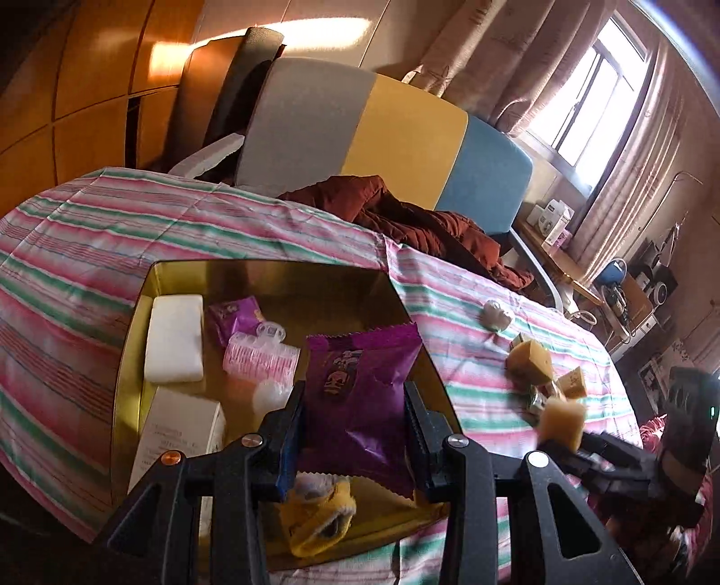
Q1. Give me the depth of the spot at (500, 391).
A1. 0.348m

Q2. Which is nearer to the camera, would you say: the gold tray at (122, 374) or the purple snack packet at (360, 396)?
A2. the purple snack packet

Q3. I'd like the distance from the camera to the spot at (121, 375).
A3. 0.153m

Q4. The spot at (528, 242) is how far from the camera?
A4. 1.165m

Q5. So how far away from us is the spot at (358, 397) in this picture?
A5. 0.091m

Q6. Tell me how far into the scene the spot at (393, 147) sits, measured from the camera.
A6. 0.845m

